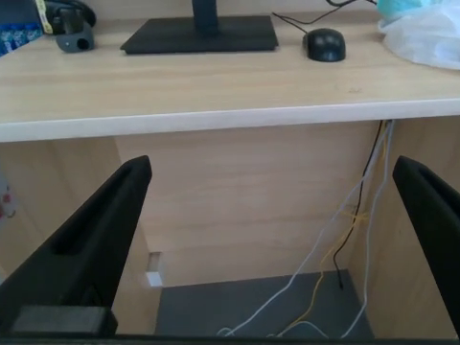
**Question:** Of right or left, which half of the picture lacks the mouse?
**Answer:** left

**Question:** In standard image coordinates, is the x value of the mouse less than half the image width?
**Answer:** no

